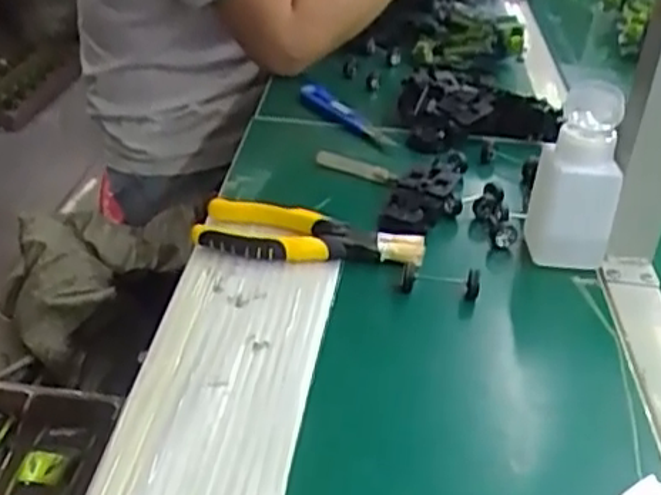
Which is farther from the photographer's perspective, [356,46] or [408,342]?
[356,46]

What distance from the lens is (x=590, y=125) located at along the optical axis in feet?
1.854

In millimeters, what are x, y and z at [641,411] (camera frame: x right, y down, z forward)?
(181, 95, 469)

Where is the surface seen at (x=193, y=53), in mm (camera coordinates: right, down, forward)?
(-170, -241, 1010)

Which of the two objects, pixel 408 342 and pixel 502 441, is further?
pixel 408 342

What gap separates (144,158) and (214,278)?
0.549m

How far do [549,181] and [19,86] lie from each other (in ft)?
8.268

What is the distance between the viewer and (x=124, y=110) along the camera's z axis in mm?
1109

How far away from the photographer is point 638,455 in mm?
433

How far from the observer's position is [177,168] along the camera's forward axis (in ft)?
3.504

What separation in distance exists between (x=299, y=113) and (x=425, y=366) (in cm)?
39.9

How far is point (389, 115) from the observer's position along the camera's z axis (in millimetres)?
855

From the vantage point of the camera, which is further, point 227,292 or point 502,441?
point 227,292

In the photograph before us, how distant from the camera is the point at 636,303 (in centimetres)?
57.3

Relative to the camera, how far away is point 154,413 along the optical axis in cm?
45.4

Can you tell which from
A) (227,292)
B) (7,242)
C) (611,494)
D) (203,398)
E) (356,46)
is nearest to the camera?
(611,494)

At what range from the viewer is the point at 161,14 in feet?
3.305

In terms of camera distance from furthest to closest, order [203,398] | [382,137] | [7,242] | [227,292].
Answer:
[7,242] → [382,137] → [227,292] → [203,398]

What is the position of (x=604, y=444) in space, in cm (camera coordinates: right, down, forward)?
(15.1, 10.8, 44.4)

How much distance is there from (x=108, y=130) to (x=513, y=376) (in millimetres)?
760

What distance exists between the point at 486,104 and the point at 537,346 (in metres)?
0.316

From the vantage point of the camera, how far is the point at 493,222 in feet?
2.104

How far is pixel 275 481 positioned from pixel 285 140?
440 mm
